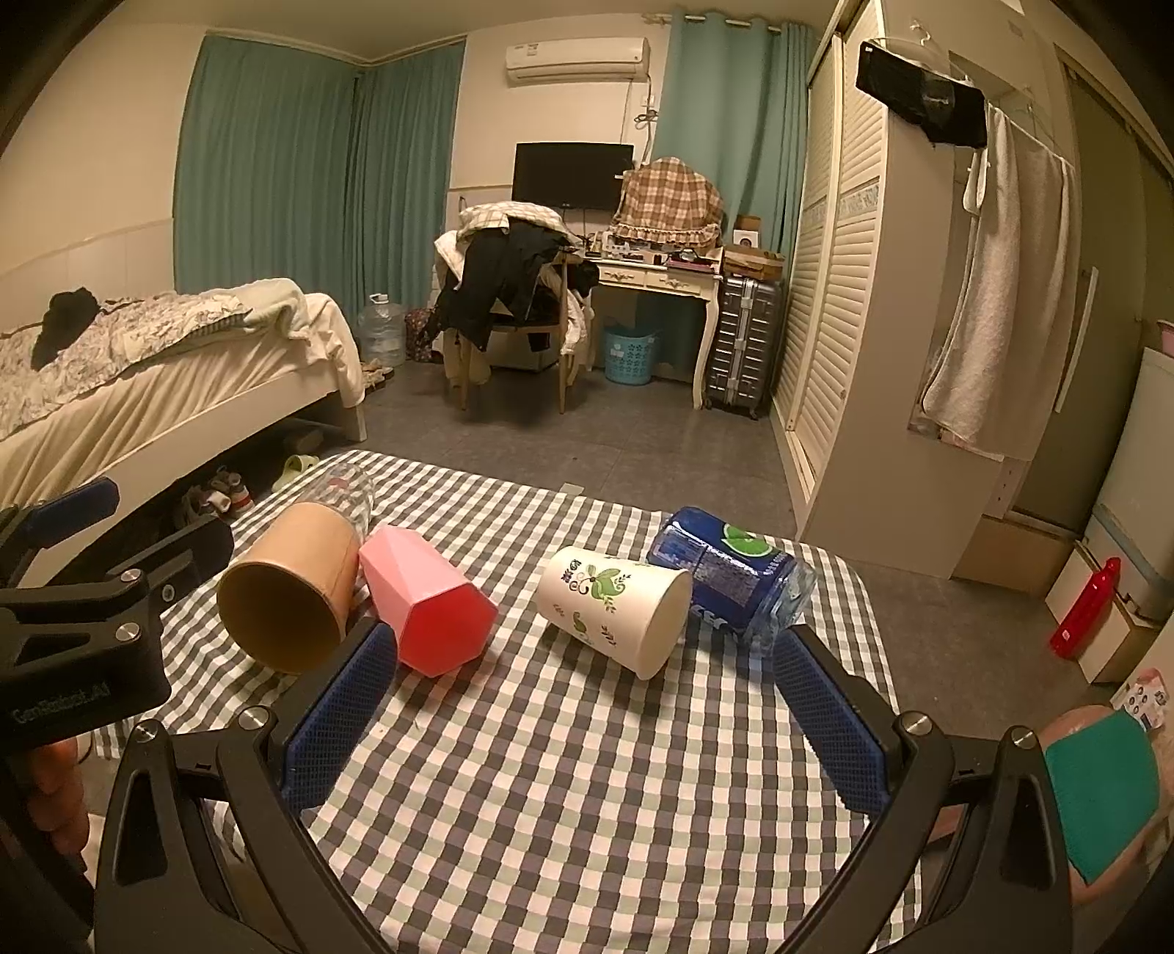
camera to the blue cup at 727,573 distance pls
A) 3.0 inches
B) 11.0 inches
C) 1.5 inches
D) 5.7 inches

B)

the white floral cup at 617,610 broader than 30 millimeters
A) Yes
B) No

A)

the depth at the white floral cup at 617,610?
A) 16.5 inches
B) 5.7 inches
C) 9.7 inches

C)

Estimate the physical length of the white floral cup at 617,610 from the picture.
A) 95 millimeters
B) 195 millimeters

A)

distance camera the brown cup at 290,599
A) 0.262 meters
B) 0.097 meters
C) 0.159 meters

A)

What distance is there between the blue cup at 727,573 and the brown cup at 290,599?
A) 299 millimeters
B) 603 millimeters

A)

